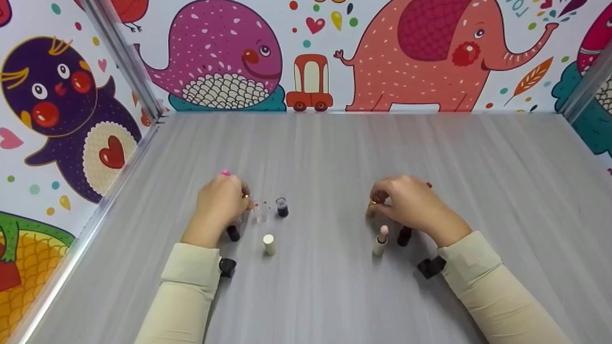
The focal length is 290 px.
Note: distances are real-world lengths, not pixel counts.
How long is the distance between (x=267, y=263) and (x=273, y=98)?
496 millimetres

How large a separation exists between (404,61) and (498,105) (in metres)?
0.325

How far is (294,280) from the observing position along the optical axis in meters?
0.507

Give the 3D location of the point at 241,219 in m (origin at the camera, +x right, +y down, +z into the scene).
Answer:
(-0.132, 0.098, 0.598)

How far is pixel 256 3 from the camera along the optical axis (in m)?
0.670

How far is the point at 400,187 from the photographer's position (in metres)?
0.470

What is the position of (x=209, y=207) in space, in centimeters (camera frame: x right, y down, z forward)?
(-15.9, 5.8, 48.1)

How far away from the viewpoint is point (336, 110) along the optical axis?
2.805 feet

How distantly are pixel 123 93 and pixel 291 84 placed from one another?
45.1 cm

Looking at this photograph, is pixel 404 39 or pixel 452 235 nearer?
pixel 452 235

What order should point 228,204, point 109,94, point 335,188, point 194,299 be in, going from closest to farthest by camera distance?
1. point 194,299
2. point 228,204
3. point 335,188
4. point 109,94

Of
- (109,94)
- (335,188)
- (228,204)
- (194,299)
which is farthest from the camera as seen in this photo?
(109,94)

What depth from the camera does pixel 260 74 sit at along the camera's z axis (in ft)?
2.615

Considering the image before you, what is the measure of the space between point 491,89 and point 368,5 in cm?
41.9

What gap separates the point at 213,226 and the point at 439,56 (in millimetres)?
668

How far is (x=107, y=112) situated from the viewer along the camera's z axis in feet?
2.439

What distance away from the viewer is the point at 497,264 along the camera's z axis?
386 millimetres

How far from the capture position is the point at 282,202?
1.884 ft

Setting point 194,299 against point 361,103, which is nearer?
point 194,299

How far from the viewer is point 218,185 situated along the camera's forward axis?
51.1 cm

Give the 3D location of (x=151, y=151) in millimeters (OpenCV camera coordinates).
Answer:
(-397, -52, 760)

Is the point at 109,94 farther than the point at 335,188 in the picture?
Yes

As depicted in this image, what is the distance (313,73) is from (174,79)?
0.394m
